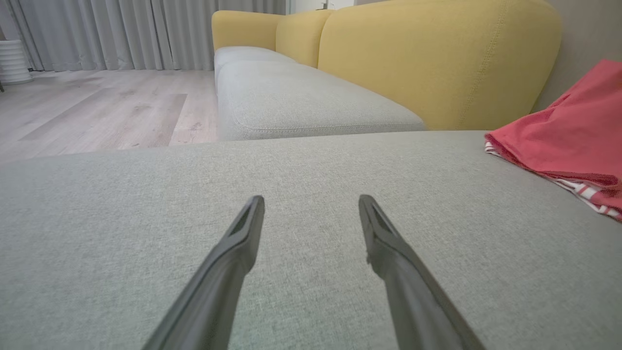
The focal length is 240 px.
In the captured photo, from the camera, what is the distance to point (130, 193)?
213 millimetres

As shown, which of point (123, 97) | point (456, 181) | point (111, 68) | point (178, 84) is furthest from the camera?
point (111, 68)

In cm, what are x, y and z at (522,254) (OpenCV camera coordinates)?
(16.9, 5.6, 18.2)

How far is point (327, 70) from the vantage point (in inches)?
53.40

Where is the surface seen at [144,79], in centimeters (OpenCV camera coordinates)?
(-169.0, -107.7, 234.4)

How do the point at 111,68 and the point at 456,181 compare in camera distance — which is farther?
the point at 111,68

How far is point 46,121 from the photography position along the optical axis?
128.5 cm

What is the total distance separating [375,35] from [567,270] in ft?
3.27

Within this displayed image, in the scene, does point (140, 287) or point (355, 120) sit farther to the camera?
point (355, 120)

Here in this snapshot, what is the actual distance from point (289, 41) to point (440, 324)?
2.23 meters

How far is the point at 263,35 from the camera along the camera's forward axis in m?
2.34

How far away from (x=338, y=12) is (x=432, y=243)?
1.44 m

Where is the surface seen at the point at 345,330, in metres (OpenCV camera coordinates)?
(0.019, 0.080, 0.129)

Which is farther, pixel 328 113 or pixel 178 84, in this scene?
pixel 178 84

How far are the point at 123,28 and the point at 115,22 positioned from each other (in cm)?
8.4

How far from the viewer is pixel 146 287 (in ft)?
0.46

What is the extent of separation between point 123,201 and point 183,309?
0.648ft

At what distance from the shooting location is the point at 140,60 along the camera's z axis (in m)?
2.79

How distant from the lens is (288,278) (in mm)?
151

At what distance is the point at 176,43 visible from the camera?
9.284 feet

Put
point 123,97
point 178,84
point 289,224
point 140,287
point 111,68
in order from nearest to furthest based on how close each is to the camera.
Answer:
point 140,287 → point 289,224 → point 123,97 → point 178,84 → point 111,68

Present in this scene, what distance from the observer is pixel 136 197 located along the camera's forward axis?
209mm

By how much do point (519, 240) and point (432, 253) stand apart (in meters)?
0.09
